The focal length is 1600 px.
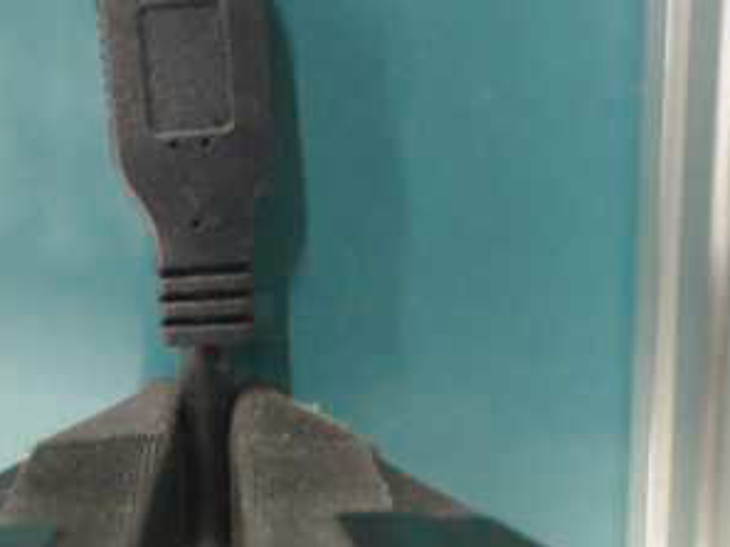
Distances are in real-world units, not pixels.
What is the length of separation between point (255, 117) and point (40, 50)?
0.075ft

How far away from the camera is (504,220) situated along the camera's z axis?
0.518ft

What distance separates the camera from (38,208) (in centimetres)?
15.5

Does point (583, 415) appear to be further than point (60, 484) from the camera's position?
Yes

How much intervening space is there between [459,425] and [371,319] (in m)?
0.015

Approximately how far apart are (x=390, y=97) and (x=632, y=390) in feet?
0.126

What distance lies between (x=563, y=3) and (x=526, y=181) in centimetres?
1.7

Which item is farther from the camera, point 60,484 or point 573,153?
point 573,153

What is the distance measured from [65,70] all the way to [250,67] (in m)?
0.018

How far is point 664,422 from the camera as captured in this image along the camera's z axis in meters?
0.151

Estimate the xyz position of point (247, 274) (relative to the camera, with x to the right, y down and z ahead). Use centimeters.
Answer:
(-1.2, 0.0, 16.4)

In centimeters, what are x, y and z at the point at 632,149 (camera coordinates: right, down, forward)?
(2.5, -1.2, 15.6)

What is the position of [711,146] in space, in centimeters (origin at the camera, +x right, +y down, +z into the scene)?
(2.9, -1.0, 13.6)

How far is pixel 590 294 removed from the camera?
0.161m

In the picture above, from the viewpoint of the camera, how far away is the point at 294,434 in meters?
0.137

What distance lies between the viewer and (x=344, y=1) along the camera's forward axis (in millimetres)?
150

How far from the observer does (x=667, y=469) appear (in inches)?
5.95

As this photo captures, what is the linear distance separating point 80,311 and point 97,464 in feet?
0.135

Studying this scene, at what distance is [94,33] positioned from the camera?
5.88 inches

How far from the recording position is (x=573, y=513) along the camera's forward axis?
6.63 inches
